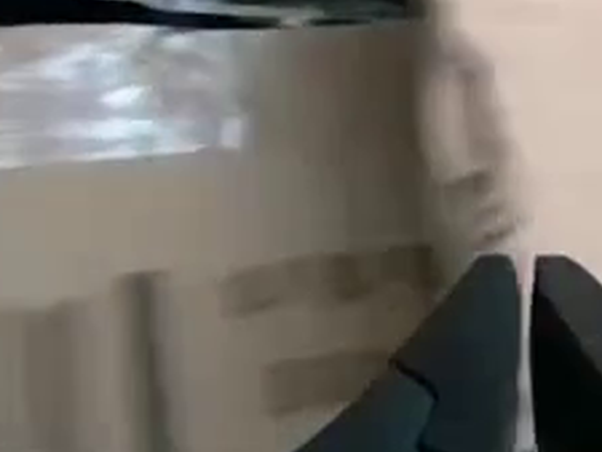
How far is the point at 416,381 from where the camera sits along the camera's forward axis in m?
0.072

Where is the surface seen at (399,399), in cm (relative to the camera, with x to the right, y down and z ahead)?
(0.8, 1.3, 6.8)

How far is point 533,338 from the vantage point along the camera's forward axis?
0.093m

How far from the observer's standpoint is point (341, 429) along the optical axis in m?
0.065

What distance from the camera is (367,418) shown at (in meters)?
0.066

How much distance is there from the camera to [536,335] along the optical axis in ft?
0.301

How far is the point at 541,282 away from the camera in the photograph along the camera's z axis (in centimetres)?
9.4

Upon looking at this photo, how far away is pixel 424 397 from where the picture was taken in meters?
0.069

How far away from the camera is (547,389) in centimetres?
8.9

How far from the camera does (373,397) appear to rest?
0.069 meters
